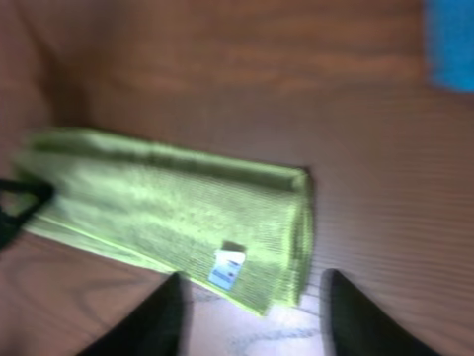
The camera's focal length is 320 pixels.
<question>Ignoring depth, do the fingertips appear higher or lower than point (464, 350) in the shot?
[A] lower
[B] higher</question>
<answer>[B]</answer>
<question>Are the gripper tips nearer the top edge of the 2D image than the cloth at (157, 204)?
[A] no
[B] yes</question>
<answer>[A]</answer>
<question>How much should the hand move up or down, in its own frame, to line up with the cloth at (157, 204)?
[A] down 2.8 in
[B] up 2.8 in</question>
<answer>[A]</answer>
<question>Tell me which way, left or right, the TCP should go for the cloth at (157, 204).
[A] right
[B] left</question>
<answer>[B]</answer>
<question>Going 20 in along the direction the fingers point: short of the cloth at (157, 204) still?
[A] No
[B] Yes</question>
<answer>[A]</answer>
